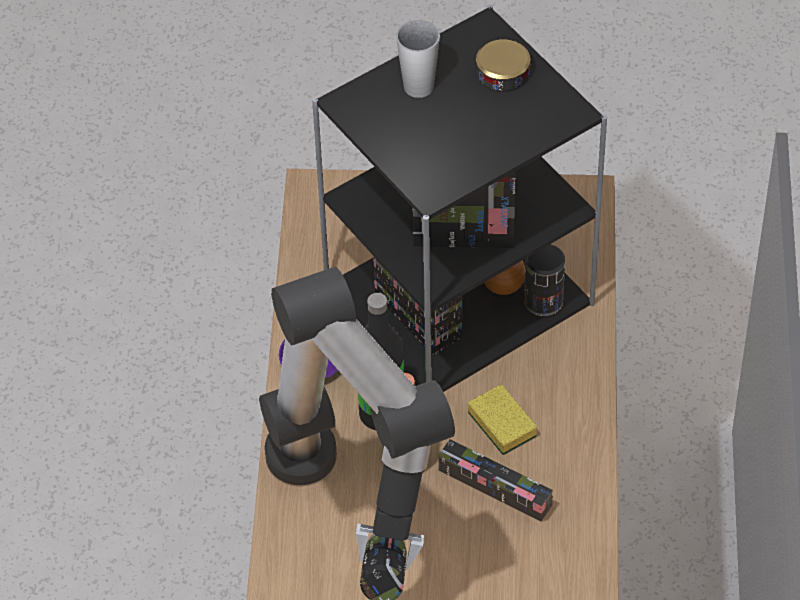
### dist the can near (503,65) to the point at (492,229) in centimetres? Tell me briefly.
About 27 cm apart.

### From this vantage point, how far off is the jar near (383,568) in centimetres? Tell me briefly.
373 cm or so.

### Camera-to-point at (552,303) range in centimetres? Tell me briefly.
Close to 427 cm.

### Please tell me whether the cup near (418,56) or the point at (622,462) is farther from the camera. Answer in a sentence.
The point at (622,462) is farther.

